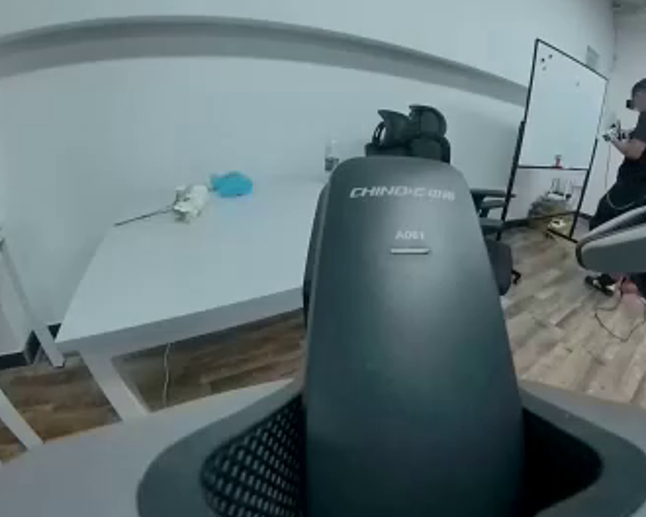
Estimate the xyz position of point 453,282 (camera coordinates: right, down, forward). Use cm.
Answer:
(4.1, 0.8, 8.7)

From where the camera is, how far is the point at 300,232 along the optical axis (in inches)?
32.86

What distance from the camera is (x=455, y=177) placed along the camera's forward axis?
0.338 ft

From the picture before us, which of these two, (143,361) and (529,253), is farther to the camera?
(529,253)

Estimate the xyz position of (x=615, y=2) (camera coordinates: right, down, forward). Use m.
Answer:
(3.270, -3.138, 1.674)

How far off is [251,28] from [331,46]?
0.423 m

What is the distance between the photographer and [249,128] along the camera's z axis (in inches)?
54.96

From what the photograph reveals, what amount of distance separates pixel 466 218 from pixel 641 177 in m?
1.894

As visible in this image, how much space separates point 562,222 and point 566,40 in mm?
1886

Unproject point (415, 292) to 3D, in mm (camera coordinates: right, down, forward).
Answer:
(28, 11, 88)

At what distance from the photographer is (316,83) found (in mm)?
1426

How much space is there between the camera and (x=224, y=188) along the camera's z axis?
113.8 centimetres

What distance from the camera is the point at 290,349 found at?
1.427 m

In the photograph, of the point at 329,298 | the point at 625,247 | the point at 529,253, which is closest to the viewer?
the point at 329,298

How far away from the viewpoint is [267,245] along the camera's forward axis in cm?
76.2

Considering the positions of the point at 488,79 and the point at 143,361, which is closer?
the point at 143,361

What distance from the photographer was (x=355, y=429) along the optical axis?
0.246ft

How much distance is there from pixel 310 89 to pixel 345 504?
1.658 meters

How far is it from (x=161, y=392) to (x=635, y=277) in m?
1.515

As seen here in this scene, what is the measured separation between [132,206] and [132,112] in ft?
1.356

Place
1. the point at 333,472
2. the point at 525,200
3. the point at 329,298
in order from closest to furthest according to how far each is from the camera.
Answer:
the point at 333,472, the point at 329,298, the point at 525,200

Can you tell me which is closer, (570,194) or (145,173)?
(145,173)

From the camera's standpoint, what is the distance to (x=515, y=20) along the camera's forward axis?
1499 millimetres
